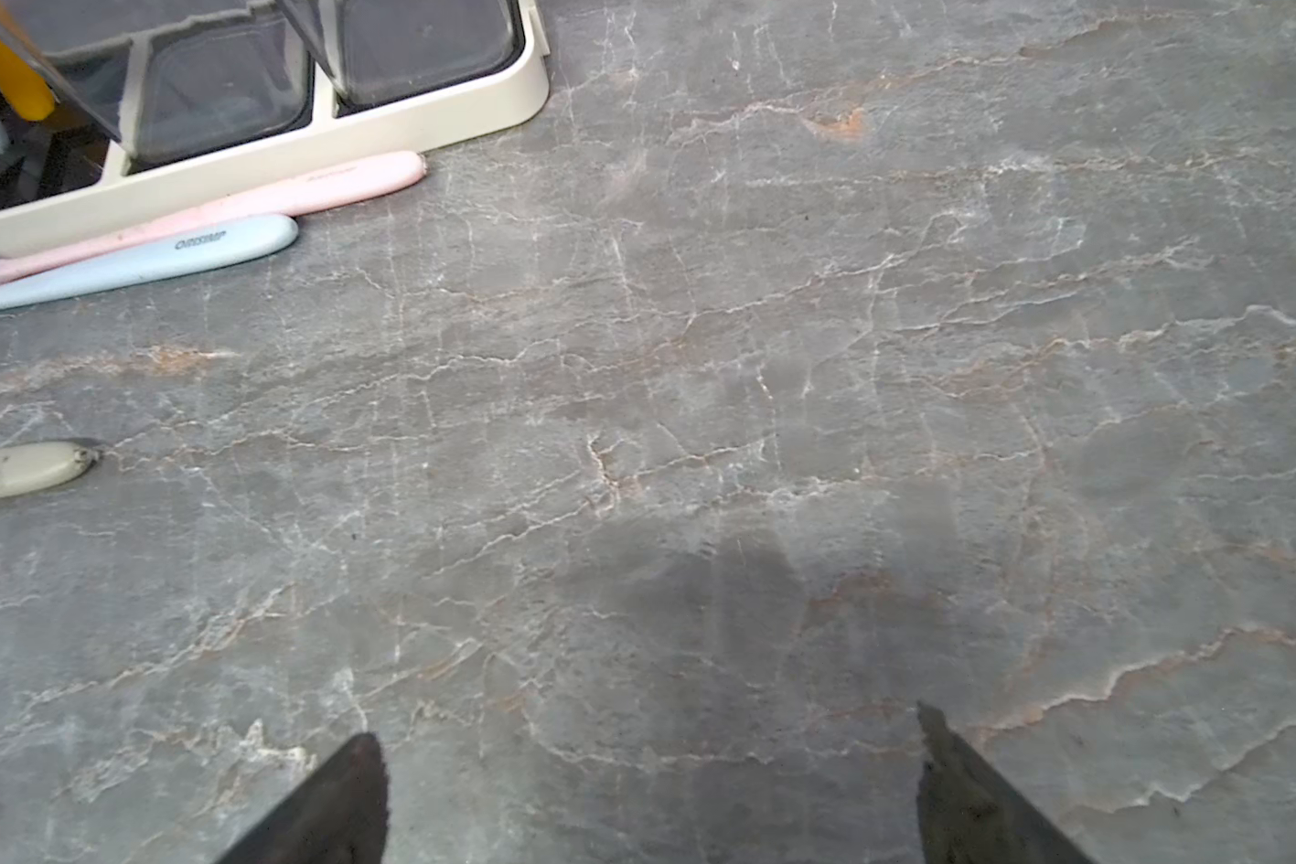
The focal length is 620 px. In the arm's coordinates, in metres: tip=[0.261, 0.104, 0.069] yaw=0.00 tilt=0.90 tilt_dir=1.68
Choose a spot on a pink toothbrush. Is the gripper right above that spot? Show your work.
Pink toothbrush: at (239, 209)
Where the gripper would land: (680, 760)
Error right in the image ≈ -0.156 m
Error up in the image ≈ 0.162 m
Image right, in the arm's axes = (cos(yaw), sin(yaw)) = (cos(0.00), sin(0.00)) = (1.000, 0.000)
Image up, in the arm's axes = (-sin(yaw), cos(yaw)) = (0.000, 1.000)
Move = error right × image right + error up × image up = -0.156 × (1.000, 0.000) + 0.162 × (0.000, 1.000) = (-0.156, 0.162) m
New position = tip + move = (0.261, 0.104) + (-0.156, 0.162) = (0.105, 0.266) m
Distance to move = √((-0.156)² + 0.162²) = 0.225 m
Lined up (within 0.02 m)? 0.225 ≥ 0.02, so no
